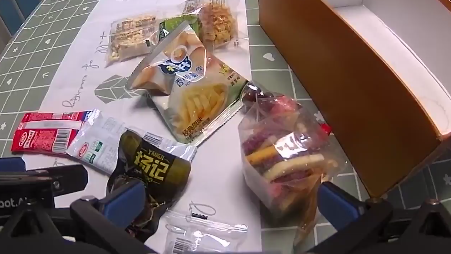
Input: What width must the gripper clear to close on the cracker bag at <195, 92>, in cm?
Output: 8.3 cm.
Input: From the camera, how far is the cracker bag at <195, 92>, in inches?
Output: 10.6 in.
